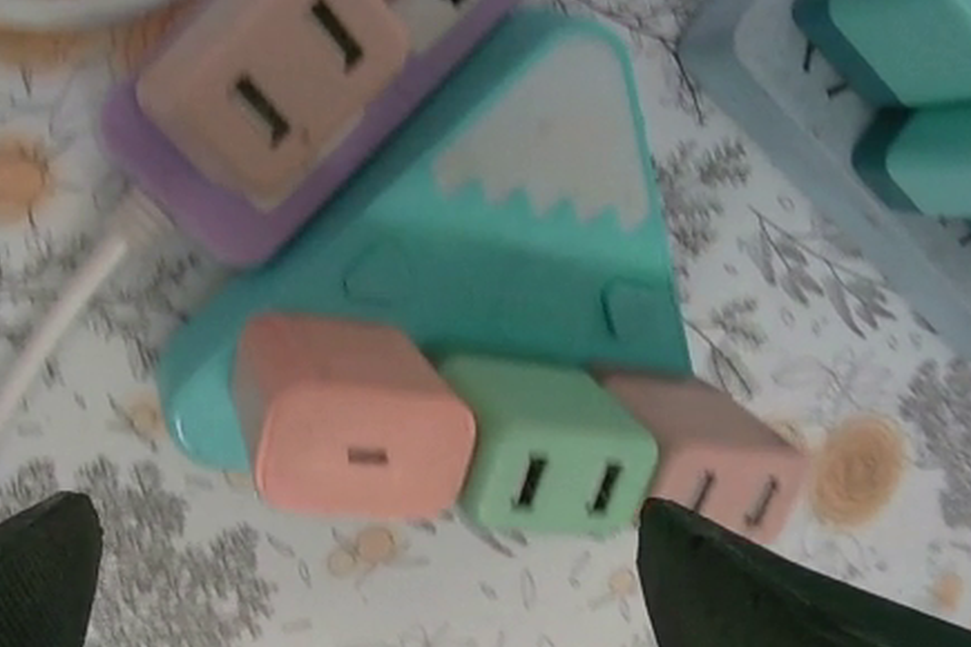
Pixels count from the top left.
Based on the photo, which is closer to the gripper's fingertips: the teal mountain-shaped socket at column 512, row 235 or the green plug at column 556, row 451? green plug
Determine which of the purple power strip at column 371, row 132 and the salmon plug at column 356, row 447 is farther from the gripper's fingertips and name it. purple power strip
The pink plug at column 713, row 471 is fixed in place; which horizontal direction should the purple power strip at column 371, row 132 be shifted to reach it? right
